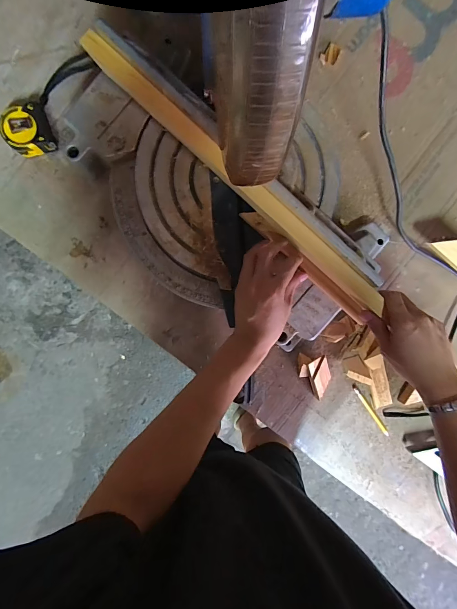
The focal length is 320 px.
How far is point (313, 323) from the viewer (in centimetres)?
46.4

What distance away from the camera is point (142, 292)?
1.739ft

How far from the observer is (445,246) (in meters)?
0.49

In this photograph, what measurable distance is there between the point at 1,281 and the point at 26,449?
0.68 metres

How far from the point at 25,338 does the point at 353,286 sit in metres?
1.26

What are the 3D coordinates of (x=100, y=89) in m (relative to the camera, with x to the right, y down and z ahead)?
(-0.179, -0.300, 0.441)

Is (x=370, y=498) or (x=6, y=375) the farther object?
(x=6, y=375)

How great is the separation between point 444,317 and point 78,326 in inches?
47.47

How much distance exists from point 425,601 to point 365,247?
5.558ft

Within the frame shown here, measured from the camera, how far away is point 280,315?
16.08 inches

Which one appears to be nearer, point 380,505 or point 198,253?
point 198,253

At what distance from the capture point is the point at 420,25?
536mm

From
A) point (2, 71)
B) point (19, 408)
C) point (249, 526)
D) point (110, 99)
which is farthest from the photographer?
point (19, 408)

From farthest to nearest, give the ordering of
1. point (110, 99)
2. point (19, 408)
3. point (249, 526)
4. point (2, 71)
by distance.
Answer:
point (19, 408), point (2, 71), point (110, 99), point (249, 526)

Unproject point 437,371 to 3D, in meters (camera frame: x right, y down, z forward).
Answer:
(0.250, 0.080, 0.378)

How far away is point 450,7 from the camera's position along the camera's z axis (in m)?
0.54

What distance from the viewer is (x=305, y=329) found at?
1.526 ft

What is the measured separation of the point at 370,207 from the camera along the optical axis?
54.0cm

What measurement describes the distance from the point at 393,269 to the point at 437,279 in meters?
0.09

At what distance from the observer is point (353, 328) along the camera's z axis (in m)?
0.55

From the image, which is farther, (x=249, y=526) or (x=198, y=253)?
(x=198, y=253)

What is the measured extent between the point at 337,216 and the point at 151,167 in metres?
0.31

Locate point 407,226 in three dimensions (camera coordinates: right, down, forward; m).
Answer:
(0.308, -0.135, 0.544)
